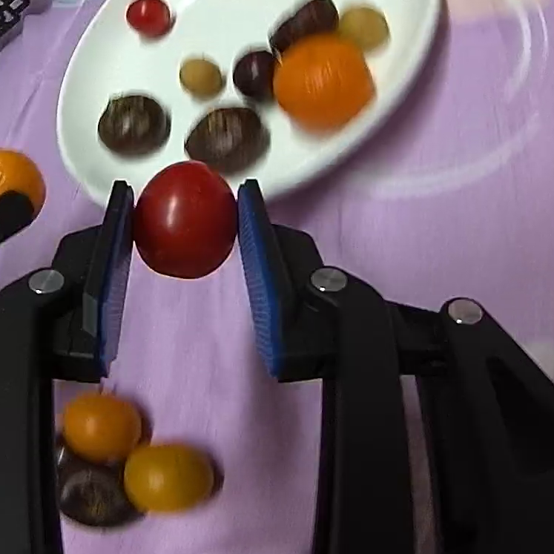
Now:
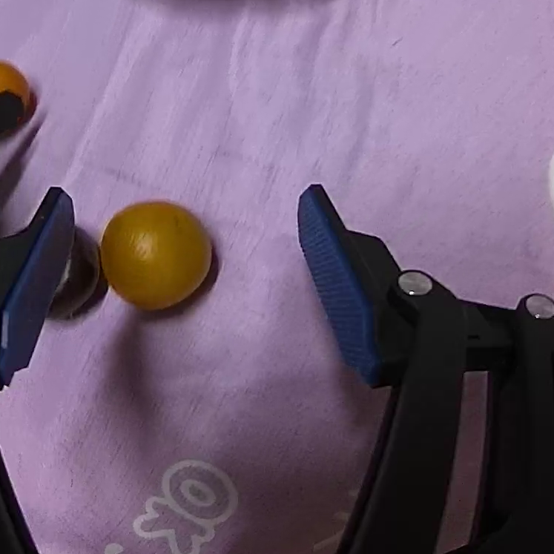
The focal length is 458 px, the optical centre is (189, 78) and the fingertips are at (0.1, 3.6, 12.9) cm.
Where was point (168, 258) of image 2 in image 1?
[173, 485]
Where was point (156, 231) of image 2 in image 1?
[161, 469]
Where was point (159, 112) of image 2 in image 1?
[158, 346]
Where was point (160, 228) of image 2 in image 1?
[164, 466]
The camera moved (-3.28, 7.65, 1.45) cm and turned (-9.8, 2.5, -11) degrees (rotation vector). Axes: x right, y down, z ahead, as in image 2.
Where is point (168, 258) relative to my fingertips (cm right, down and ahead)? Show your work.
In image 1: (173, 485)
Lens distortion: too large to triangulate
Depth by eye ≈ 13.0 cm
Right of the camera ≈ -0.6 cm
Down from the camera ≈ 5.4 cm
Offset = (right, down, depth) - fingertips = (-0.6, 5.4, 13.0) - (0.1, 3.6, 12.9) = (-0.7, 1.8, 0.1) cm
Between the fingers? maybe
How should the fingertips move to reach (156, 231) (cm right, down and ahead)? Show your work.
In image 1: (161, 469)
Lens distortion: too large to triangulate
Depth by eye ≈ 13.5 cm
Right of the camera ≈ -1.0 cm
Down from the camera ≈ 4.7 cm
Offset = (right, down, depth) - fingertips = (-1.0, 4.7, 13.5) - (0.1, 3.6, 12.9) = (-1.1, 1.1, 0.6) cm
Between the fingers? maybe
